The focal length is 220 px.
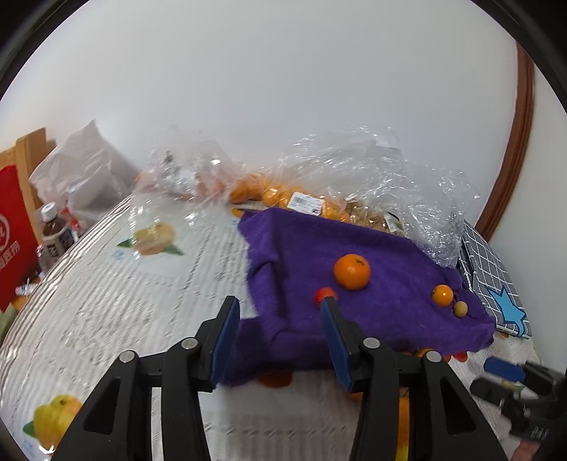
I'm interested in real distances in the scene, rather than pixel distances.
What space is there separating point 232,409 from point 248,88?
485 mm

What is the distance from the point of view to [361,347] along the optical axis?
77 mm

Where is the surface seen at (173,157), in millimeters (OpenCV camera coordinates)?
(-168, -140, 293)

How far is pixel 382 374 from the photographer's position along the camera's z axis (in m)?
0.06

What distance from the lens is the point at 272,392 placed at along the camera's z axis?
0.434 ft

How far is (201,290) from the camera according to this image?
0.20 metres

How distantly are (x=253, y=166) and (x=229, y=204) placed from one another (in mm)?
127

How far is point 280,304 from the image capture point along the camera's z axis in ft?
0.64

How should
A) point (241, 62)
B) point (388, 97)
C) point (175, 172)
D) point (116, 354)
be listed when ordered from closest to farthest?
point (116, 354) < point (175, 172) < point (241, 62) < point (388, 97)

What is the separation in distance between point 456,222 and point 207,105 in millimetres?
554

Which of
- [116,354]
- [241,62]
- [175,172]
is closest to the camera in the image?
[116,354]

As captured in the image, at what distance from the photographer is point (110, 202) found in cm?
36.6

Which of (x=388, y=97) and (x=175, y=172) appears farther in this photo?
(x=388, y=97)

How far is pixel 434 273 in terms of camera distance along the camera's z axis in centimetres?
31.7

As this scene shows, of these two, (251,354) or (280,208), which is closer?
(251,354)

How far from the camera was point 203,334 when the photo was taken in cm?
8.3

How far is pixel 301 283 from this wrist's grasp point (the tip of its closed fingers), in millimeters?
108

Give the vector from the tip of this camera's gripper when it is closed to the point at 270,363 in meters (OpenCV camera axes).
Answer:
(-0.006, 0.045, 0.002)

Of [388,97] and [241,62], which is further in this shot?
[388,97]

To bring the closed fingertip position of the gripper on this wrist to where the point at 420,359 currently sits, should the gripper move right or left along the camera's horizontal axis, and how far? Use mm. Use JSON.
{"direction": "right", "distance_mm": 59}

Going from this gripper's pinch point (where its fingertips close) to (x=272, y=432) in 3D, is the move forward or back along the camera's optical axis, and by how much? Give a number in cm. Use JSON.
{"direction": "back", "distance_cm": 2.5}

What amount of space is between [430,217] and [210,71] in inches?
20.85

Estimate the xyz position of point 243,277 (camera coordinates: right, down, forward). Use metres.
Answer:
(-0.039, 0.033, 0.230)

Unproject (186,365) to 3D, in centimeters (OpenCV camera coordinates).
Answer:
(-3.3, 4.2, 6.3)

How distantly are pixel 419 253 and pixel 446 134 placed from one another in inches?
13.53

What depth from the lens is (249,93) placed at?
1.161 feet

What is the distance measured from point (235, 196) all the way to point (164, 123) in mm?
258
